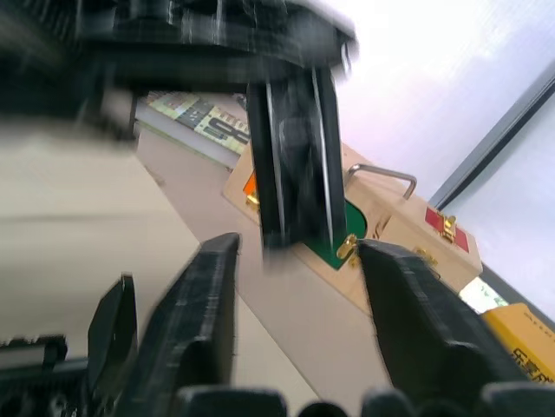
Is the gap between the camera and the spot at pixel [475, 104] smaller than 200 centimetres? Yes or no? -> yes
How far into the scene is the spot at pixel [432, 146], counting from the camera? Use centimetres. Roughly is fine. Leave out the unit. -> 73
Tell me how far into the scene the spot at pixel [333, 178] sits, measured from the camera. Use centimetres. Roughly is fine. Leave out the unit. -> 10
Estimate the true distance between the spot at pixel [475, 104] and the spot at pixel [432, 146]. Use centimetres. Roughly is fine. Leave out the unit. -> 12
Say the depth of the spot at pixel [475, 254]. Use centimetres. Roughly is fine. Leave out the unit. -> 38
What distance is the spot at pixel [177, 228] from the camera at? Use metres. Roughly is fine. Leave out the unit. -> 0.35
